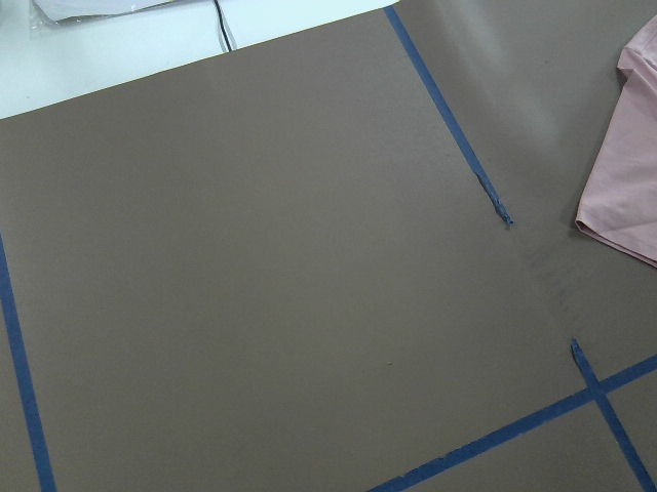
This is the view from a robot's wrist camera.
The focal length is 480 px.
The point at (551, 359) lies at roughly 37.9cm from the camera.
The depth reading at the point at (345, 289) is 38.8cm.
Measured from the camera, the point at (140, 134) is 42.2cm away.
